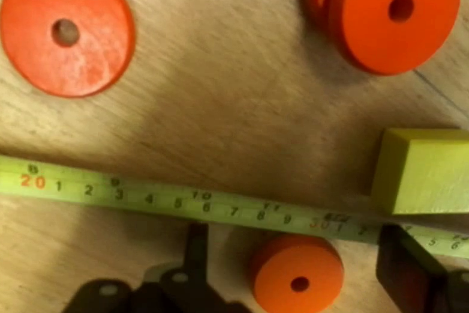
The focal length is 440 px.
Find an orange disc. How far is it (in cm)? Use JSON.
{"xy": [66, 23], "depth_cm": 11.9}
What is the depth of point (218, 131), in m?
0.146
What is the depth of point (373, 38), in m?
0.121
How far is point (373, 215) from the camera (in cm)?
16.8
